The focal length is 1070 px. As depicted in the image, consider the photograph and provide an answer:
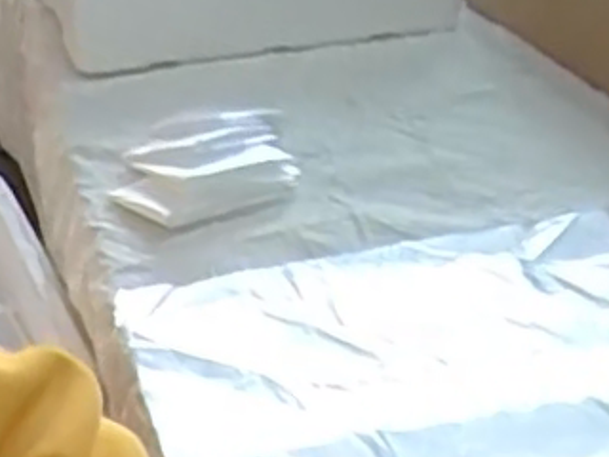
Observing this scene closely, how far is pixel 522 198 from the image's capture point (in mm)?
701

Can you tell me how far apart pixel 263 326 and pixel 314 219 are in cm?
11.4

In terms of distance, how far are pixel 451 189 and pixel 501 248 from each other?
0.076m

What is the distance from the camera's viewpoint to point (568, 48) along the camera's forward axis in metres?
0.883

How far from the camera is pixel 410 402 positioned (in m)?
0.527

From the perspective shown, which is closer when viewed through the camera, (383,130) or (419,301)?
(419,301)

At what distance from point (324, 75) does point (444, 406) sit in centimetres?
38.5

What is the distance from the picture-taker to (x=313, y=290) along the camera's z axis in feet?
1.984

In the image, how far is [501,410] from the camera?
52.6 centimetres

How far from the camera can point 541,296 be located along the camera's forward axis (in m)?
0.610

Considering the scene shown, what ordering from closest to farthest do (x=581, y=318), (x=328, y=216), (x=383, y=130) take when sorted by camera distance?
1. (x=581, y=318)
2. (x=328, y=216)
3. (x=383, y=130)

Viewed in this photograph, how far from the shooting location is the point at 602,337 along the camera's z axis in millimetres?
575

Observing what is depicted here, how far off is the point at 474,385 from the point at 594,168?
0.811 feet

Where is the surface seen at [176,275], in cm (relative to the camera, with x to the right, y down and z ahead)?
(-7.3, 2.6, 60.7)

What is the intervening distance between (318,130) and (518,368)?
0.260m

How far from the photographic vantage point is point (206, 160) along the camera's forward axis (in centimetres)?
66.9

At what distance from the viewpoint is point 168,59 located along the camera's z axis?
87.1cm

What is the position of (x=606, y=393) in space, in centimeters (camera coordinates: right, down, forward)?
(14.3, 8.0, 53.7)

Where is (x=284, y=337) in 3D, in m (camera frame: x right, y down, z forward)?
(-0.011, 0.058, 0.567)

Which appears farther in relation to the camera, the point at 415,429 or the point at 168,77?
the point at 168,77

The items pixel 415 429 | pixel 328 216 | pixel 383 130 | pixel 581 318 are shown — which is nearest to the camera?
pixel 415 429

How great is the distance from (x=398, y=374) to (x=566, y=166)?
25.2 centimetres

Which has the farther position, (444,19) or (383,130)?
(444,19)
